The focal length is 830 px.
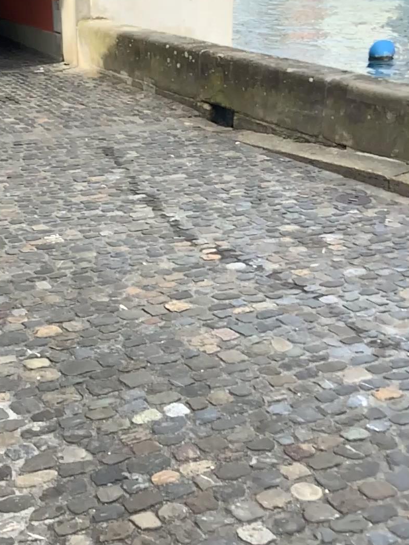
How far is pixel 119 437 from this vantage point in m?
2.62

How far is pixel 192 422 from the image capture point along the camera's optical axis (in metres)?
2.74

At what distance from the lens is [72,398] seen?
2.82 meters

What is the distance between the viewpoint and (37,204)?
4.77 meters

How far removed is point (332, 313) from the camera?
3584 millimetres

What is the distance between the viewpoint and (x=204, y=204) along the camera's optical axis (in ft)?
16.3

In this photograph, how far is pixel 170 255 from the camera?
4145 mm

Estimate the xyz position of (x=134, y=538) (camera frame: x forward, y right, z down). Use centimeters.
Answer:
(219, -18, 70)

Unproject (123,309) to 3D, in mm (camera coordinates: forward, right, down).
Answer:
(3514, -346, 158)

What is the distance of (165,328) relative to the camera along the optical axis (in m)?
3.37

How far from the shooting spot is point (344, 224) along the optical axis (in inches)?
186

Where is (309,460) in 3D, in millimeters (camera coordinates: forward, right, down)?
(2560, 319, 574)
